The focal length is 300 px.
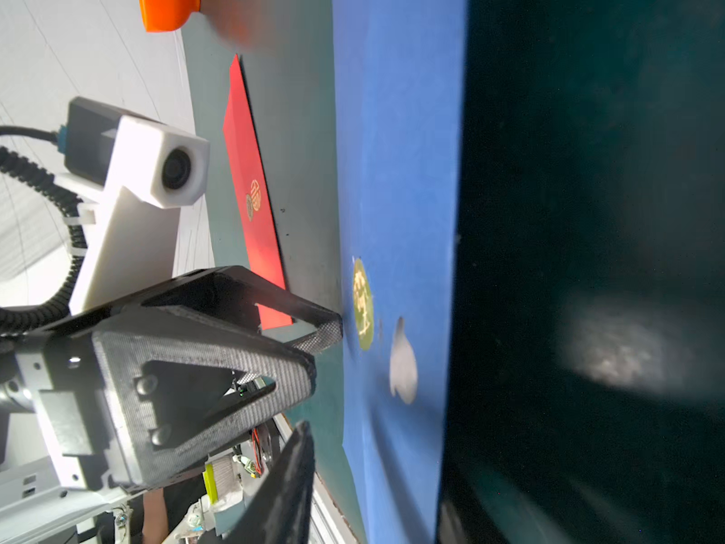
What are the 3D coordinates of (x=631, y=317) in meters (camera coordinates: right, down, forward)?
(0.053, 0.008, 0.062)

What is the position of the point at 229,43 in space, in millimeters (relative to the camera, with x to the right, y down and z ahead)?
(-118, -190, 265)

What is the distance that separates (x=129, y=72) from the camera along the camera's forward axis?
50.7cm

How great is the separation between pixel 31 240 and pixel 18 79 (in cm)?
23.0

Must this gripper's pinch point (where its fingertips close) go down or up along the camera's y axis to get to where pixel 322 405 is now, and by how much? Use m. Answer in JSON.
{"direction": "down", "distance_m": 0.036}

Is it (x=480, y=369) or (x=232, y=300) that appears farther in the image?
(x=232, y=300)

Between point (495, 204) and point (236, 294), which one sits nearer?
point (495, 204)

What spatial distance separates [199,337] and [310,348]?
0.060 m

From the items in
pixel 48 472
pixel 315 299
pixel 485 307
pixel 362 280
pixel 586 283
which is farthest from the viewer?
pixel 48 472

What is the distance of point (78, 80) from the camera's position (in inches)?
18.88

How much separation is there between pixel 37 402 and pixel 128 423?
0.118 ft

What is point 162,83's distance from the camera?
20.95 inches

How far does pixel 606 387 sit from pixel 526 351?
1.7cm

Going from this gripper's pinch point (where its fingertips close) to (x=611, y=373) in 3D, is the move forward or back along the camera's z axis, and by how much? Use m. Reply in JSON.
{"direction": "back", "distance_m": 0.030}

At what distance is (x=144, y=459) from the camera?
11.5 centimetres

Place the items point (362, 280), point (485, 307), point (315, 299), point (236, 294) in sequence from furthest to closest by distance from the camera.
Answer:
point (315, 299)
point (236, 294)
point (362, 280)
point (485, 307)

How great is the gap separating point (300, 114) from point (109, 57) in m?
0.564

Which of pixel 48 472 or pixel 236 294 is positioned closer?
pixel 236 294

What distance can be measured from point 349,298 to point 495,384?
74 mm

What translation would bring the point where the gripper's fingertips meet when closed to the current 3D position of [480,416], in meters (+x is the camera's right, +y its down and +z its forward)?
(0.038, -0.007, 0.000)

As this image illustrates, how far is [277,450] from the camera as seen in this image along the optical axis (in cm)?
34.2

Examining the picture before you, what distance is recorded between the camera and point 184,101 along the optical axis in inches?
21.79

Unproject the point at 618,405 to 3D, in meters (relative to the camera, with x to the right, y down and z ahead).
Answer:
(0.054, 0.026, 0.066)

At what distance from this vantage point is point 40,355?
0.348 ft

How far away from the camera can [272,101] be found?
7.81 inches

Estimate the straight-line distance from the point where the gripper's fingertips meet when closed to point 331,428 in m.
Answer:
0.116

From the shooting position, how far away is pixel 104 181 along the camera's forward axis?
0.135 meters
